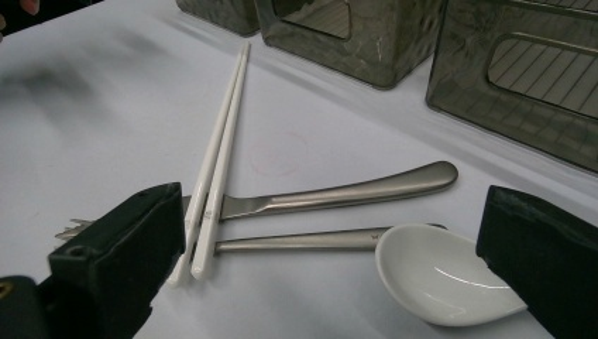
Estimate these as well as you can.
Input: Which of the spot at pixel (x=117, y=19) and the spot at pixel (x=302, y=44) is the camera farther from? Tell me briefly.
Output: The spot at pixel (x=117, y=19), I'd say.
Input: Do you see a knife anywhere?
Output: Yep
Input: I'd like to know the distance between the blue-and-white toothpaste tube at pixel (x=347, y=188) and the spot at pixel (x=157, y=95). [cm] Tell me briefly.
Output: The camera can't see the blue-and-white toothpaste tube from here.
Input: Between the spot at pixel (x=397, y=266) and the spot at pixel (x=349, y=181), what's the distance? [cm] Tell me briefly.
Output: Roughly 5.9 centimeters in a straight line.
